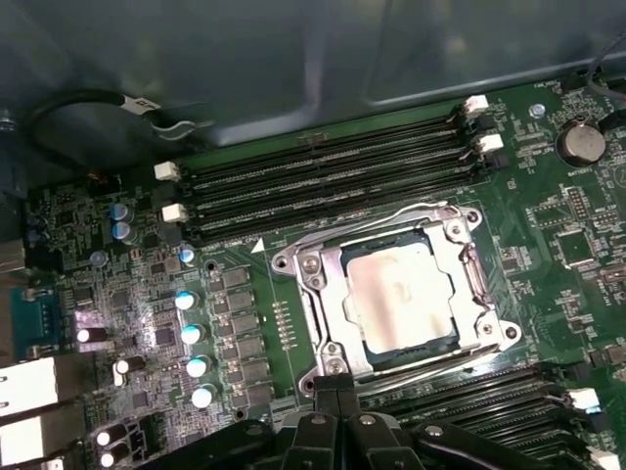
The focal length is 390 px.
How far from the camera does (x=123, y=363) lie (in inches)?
6.23

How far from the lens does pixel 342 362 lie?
0.550 ft

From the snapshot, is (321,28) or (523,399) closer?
(321,28)

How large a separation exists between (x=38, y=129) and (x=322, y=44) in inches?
4.23

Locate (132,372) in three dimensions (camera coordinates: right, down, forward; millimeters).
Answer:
(-78, 59, 169)

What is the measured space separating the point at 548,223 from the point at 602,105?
75 millimetres

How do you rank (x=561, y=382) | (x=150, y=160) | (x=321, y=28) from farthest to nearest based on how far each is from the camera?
(x=150, y=160), (x=561, y=382), (x=321, y=28)

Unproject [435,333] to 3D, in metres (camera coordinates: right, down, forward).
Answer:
(0.054, 0.041, 0.168)

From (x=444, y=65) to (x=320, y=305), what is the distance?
12.1cm

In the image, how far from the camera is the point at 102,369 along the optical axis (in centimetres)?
16.9

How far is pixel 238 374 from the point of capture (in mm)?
168

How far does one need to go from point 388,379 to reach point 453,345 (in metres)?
0.032

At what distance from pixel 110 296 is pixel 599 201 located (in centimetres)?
23.9

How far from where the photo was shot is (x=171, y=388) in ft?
0.551

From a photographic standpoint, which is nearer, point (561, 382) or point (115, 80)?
point (115, 80)

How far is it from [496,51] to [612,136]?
84 millimetres

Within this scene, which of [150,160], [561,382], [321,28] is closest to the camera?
[321,28]

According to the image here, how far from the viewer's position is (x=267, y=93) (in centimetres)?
16.6

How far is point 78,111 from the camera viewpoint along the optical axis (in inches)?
5.49

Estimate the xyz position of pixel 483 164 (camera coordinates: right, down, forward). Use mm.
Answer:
(80, -35, 179)

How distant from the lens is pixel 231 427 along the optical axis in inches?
4.28

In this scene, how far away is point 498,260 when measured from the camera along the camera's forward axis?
183 millimetres
